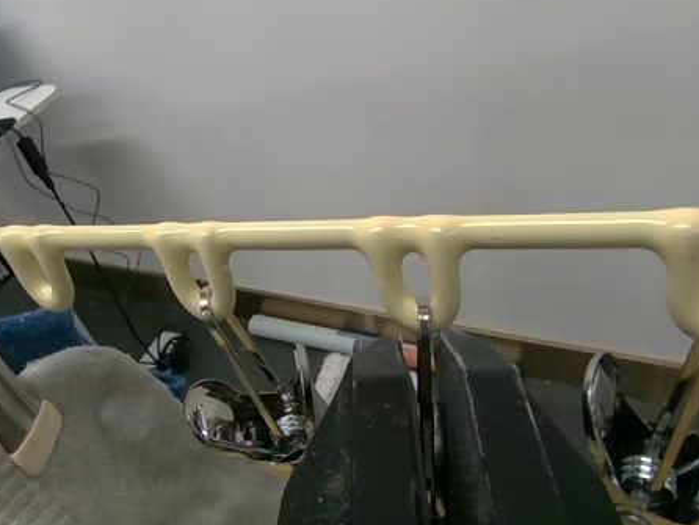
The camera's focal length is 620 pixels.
**Looking at this photo, is the small metal clip at (x=422, y=353) or the spot at pixel (x=72, y=447) farther from where the picture was taken?**
the spot at pixel (x=72, y=447)

**Looking at this photo, is the spot at pixel (x=10, y=138) or the spot at pixel (x=406, y=491) farther from where the picture was taken?**
the spot at pixel (x=10, y=138)

**Looking at this photo, is the spot at pixel (x=39, y=107) or the spot at pixel (x=499, y=235) farther from where the picture was taken?**
the spot at pixel (x=39, y=107)

**Looking at this photo, is the spot at pixel (x=50, y=97) or the spot at pixel (x=549, y=220) farther from where the picture was taken?**
the spot at pixel (x=50, y=97)

